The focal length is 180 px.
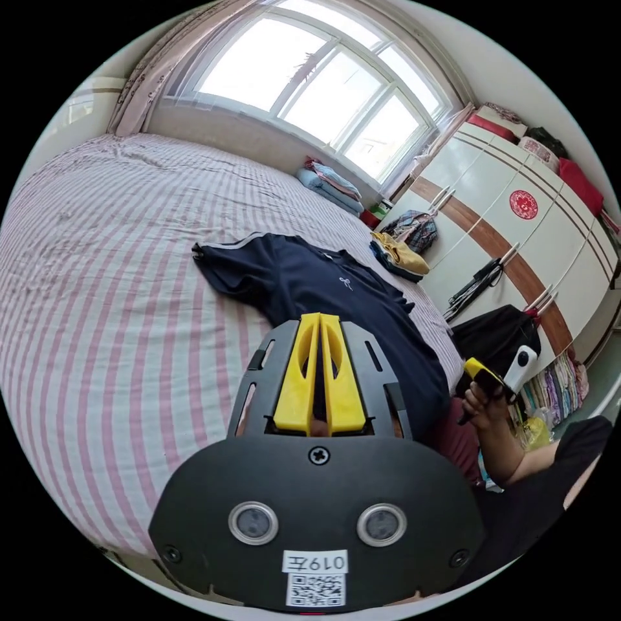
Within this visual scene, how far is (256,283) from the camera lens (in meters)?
0.250

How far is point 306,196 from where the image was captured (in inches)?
36.99

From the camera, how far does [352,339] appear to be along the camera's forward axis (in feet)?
0.325

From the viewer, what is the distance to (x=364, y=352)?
0.297 feet

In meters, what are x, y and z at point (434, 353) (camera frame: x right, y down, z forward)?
(0.344, 0.106, 0.450)

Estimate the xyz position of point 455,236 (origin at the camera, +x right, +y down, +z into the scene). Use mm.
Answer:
(1251, -703, 1232)

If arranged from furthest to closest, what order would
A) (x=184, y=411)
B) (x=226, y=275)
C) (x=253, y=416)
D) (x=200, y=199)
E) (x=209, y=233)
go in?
1. (x=200, y=199)
2. (x=209, y=233)
3. (x=226, y=275)
4. (x=184, y=411)
5. (x=253, y=416)

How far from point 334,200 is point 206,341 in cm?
144.1

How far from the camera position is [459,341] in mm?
1159

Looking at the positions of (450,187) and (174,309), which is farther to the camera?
(450,187)

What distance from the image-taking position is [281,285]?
312mm

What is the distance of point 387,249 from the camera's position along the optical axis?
81.8 cm

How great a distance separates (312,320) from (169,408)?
16.1cm

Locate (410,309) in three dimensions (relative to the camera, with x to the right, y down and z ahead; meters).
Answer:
(0.332, -0.023, 0.579)

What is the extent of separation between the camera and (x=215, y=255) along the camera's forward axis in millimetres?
263

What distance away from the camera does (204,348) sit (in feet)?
0.627

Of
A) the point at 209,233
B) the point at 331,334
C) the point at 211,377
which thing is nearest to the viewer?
the point at 331,334

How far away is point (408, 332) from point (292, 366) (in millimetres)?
484

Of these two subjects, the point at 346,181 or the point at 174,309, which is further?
the point at 346,181

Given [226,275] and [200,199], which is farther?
[200,199]

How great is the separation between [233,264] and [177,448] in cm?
26.7

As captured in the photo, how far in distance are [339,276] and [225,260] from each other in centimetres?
29.0

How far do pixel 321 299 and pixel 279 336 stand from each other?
0.870ft
